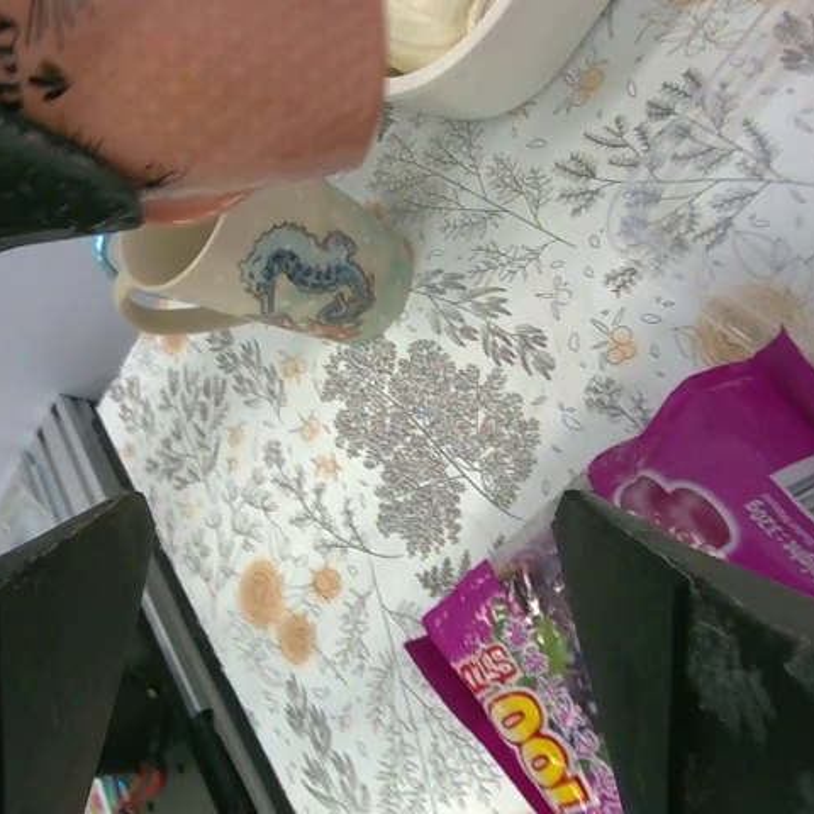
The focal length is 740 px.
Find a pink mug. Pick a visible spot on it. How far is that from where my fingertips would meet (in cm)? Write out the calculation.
Where the fingertips would meet: at (352, 505), depth ≈ 14.9 cm
Pink mug: at (216, 92), depth ≈ 15.5 cm
Forward = object depth − fingertip depth = 15.5 − 14.9 = 0.6 cm
Right of the fingertips ≈ -2.9 cm
Down from the fingertips ≈ -8.7 cm
Distance = √(forward² + right² + down²) = √(0.6² + (-2.9)² + (-8.7)²) = 9.2 cm
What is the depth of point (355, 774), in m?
0.381
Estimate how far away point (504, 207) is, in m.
0.387
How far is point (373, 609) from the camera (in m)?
0.394
